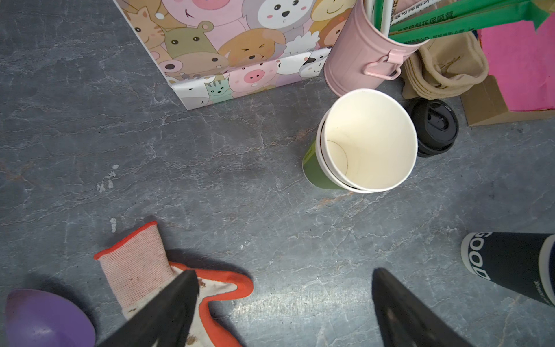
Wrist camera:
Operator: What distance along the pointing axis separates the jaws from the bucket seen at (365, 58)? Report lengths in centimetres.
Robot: 20.8
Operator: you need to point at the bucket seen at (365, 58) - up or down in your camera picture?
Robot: up
